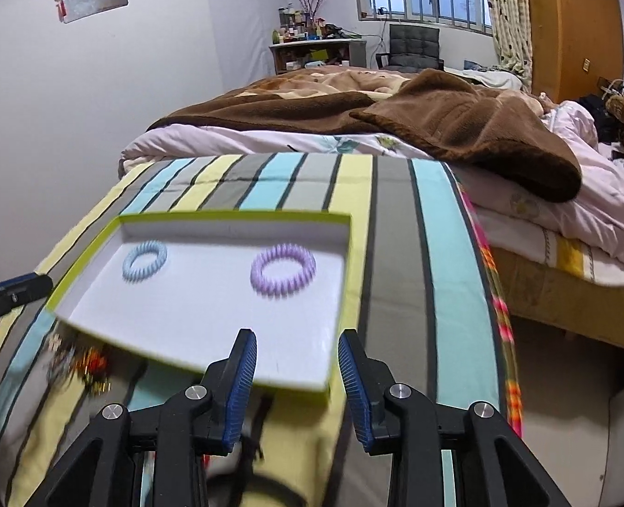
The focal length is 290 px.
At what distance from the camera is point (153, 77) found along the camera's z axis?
1.187 m

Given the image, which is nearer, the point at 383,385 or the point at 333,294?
the point at 383,385

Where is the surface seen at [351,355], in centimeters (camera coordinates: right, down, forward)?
(1.5, 3.7, 9.9)

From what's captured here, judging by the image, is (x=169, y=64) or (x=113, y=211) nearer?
(x=113, y=211)

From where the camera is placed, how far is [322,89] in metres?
0.910

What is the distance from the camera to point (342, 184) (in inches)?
13.58

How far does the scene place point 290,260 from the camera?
249 millimetres

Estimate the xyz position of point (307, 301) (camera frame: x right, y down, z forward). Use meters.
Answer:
(-0.004, 0.037, 0.217)

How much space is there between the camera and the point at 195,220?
275 mm

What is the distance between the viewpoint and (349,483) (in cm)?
11.8

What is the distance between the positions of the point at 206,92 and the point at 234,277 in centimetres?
186.4

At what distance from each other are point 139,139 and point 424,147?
75.4cm

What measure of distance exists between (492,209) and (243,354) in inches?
20.91

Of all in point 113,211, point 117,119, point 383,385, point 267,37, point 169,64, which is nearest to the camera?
point 383,385

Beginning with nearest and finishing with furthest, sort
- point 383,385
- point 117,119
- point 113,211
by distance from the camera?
1. point 383,385
2. point 113,211
3. point 117,119

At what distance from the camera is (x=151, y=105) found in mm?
1252

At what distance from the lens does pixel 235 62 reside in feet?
5.647

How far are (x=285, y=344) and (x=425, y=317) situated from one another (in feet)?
0.342

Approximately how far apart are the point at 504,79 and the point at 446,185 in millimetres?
2150

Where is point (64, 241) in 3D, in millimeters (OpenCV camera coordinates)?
(-388, -26, 323)

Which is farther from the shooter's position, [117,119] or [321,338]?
[117,119]

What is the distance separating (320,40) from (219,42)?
83.3cm

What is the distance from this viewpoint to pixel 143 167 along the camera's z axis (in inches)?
18.57
